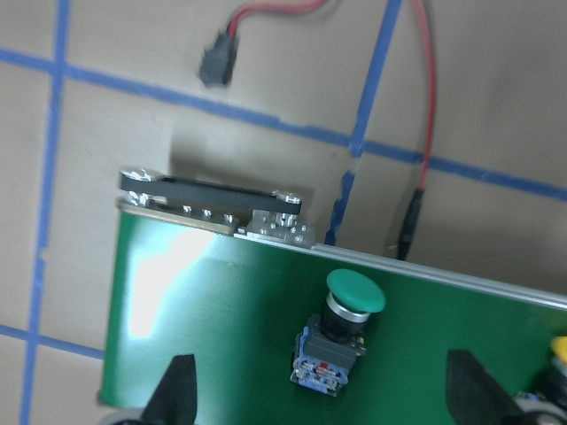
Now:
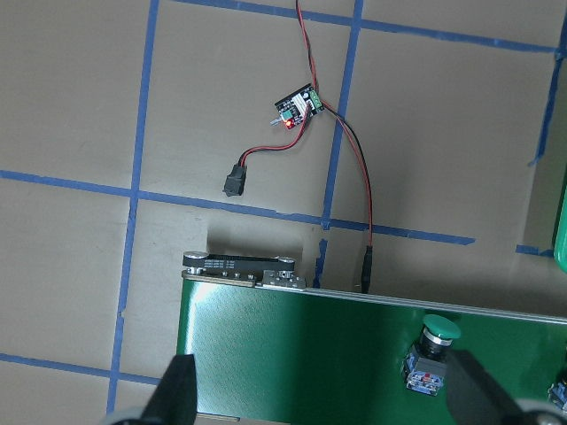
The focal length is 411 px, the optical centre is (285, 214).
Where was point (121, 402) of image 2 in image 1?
[43, 374]
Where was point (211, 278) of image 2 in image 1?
[163, 214]
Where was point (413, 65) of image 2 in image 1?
out of view
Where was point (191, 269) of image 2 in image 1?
[134, 197]
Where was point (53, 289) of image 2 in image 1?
out of view
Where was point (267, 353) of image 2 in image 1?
[246, 342]
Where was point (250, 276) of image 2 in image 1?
[228, 217]
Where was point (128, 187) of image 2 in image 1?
[49, 56]
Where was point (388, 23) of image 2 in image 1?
out of view
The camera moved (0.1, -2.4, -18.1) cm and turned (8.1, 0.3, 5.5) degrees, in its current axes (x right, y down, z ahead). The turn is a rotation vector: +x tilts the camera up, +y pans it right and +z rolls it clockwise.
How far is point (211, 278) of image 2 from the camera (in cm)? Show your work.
Same point in image 1: (163, 214)
Lens distortion: small
With the camera's turn undone = (163, 214) rotated by (-8.1, -0.3, -5.5) degrees = (163, 284)
Disparity in x = 163 - 211 = -48 px
Pixels from centre = 163 - 285 = -122 px
Depth = (focal length * move right - pixels from centre * move ahead) / disparity = (411 * 0.1 - (-122) * (-18.1)) / (-48) = (41.1 - 2208.2) / (-48) = -2167.1 / (-48) = 45.1 cm
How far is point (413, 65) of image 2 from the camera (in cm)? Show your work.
Same point in image 1: out of view, so can't triangulate
Estimated depth ≈ 48.9 cm
